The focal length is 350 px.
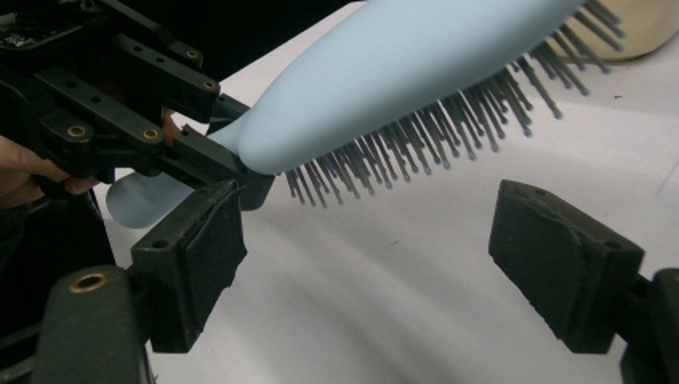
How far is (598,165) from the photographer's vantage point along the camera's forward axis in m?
0.172

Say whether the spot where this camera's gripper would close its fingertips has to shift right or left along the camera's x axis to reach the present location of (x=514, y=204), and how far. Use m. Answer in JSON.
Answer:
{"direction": "right", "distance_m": 0.036}

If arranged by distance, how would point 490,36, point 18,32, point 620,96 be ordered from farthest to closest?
1. point 620,96
2. point 18,32
3. point 490,36

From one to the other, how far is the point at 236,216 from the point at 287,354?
0.090 meters

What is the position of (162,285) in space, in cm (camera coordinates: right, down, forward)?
(-3.3, 1.8, 6.5)

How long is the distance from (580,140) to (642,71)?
77mm

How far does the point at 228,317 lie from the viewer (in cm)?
17.9

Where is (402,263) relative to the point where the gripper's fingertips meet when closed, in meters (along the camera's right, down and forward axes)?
(0.022, 0.028, 0.056)

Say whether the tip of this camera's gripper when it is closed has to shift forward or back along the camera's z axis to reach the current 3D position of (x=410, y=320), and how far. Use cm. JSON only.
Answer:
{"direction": "forward", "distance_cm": 3.3}

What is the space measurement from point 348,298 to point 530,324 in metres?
0.076

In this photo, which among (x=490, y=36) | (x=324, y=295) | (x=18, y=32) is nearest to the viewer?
(x=490, y=36)

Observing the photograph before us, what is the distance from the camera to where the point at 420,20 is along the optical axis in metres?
0.077

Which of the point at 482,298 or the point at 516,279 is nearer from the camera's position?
the point at 516,279

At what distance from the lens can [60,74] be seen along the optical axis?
0.125 m

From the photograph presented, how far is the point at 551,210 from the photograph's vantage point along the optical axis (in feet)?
0.257

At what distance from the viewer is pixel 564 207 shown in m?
0.081

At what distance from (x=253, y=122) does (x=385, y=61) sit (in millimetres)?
49

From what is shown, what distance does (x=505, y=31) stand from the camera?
70 millimetres

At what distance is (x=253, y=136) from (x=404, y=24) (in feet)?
0.185

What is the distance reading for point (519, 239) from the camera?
8.6 cm

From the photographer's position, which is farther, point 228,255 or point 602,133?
point 602,133

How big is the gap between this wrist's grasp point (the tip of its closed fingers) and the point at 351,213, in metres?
0.095

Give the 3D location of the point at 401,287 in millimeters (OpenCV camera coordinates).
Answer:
(28, 44, 159)

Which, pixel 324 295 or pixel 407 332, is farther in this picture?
pixel 324 295

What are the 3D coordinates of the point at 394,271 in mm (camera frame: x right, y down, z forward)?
(27, 38, 166)

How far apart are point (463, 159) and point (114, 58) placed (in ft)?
0.610

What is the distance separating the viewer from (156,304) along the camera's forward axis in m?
0.066
